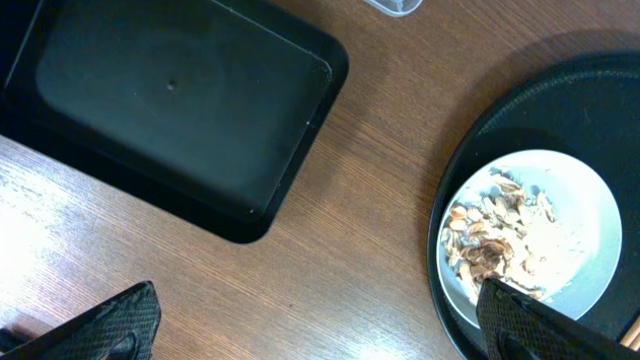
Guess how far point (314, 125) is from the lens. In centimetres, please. 30.4
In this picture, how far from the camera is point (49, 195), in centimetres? 29.9
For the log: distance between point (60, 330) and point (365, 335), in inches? 12.4
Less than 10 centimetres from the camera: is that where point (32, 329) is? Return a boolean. False
